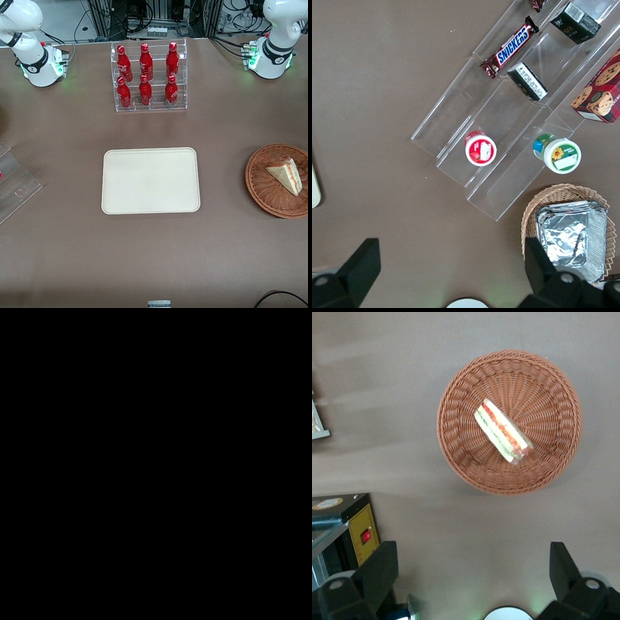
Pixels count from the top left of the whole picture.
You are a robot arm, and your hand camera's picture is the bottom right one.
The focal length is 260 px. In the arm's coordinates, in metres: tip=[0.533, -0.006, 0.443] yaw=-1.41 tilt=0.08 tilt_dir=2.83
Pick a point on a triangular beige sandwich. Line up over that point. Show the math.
Triangular beige sandwich: pixel (502, 430)
Where the gripper would land: (495, 440)
Error right in the picture: about 0.017 m
Error up in the picture: about 0.034 m
Picture right, in the arm's axes = (cos(yaw), sin(yaw)) = (cos(-1.41), sin(-1.41)) = (0.160, -0.987)
Picture up, in the arm's axes = (-sin(yaw), cos(yaw)) = (0.987, 0.160)
Move = error right * picture right + error up * picture up = 0.017 * (0.160, -0.987) + 0.034 * (0.987, 0.160) = (0.036, -0.011) m
Goal = tip + move = (0.533, -0.006) + (0.036, -0.011) = (0.569, -0.017) m
Length of the move = sqrt(0.036^2 + (-0.011)^2) = 0.038 m
Lined up to begin with (within 0.02 m)? 0.038 >= 0.02, so no
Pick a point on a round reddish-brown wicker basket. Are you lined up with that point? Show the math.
Round reddish-brown wicker basket: pixel (456, 456)
Where the gripper would land: (495, 440)
Error right in the picture: about -0.083 m
Error up in the picture: about -0.027 m
Picture right, in the arm's axes = (cos(yaw), sin(yaw)) = (cos(-1.41), sin(-1.41)) = (0.160, -0.987)
Picture up, in the arm's axes = (-sin(yaw), cos(yaw)) = (0.987, 0.160)
Move = error right * picture right + error up * picture up = -0.083 * (0.160, -0.987) + (-0.027) * (0.987, 0.160) = (-0.040, 0.078) m
Goal = tip + move = (0.533, -0.006) + (-0.040, 0.078) = (0.493, 0.072) m
Length of the move = sqrt((-0.040)^2 + 0.078^2) = 0.088 m
Lined up (within 0.02 m)? 0.088 >= 0.02, so no
